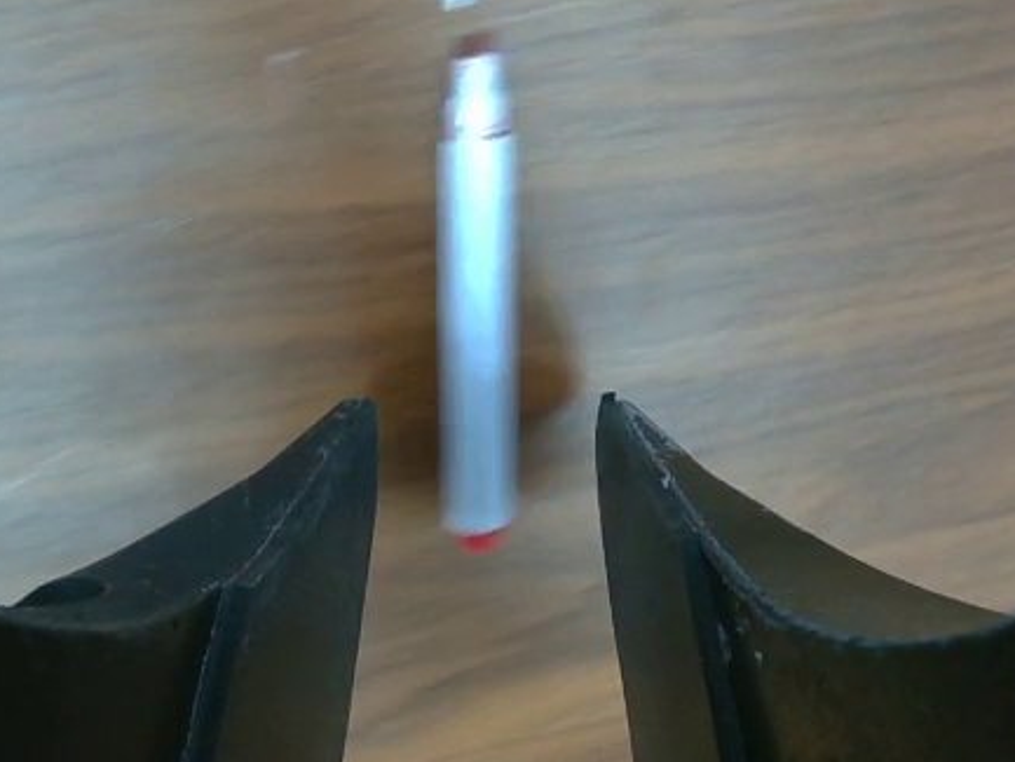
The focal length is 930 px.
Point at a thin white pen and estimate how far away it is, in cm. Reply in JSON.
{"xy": [477, 153], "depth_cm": 14.7}
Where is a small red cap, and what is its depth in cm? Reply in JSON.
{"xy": [486, 540], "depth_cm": 16.8}
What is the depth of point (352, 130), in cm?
14.6
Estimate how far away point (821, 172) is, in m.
0.161
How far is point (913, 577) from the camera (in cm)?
18.9
